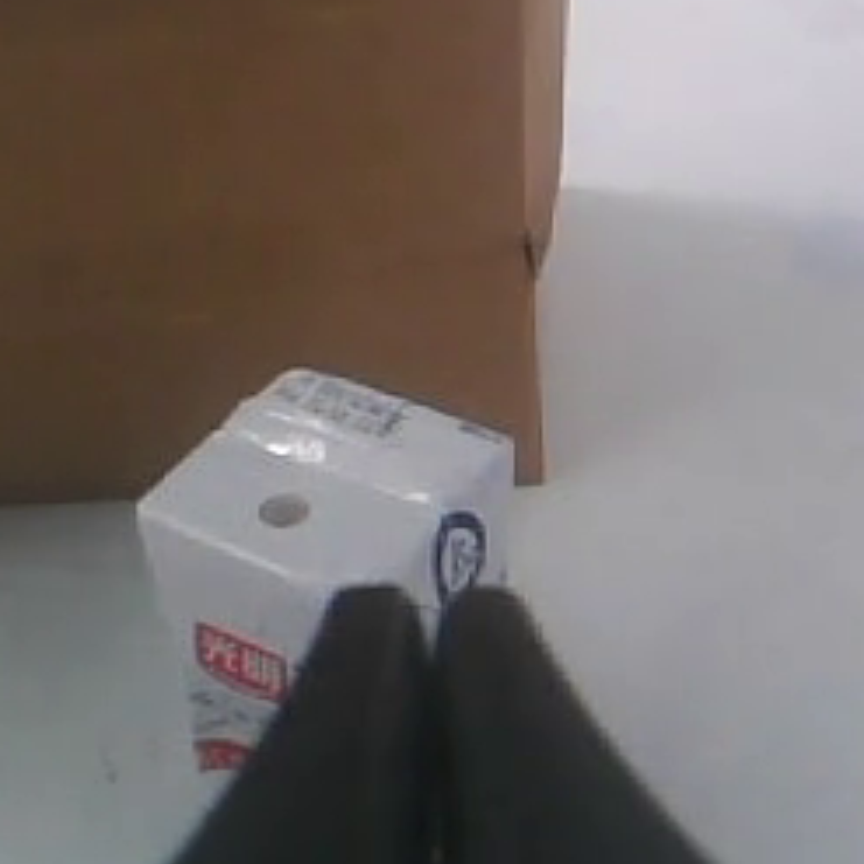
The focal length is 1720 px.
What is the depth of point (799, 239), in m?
0.491
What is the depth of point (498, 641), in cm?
10.8
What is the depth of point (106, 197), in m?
0.364
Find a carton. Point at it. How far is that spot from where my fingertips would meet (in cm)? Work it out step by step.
Where the fingertips would meet: pixel (389, 716), depth ≈ 12.0 cm
Carton: pixel (302, 550), depth ≈ 26.4 cm
Forward = object depth − fingertip depth = 26.4 − 12.0 = 14.4 cm
Right of the fingertips ≈ -1.4 cm
Down from the fingertips ≈ 1.3 cm
Total distance = √(forward² + right² + down²) = √(14.4² + (-1.4)² + 1.3²) = 14.5 cm
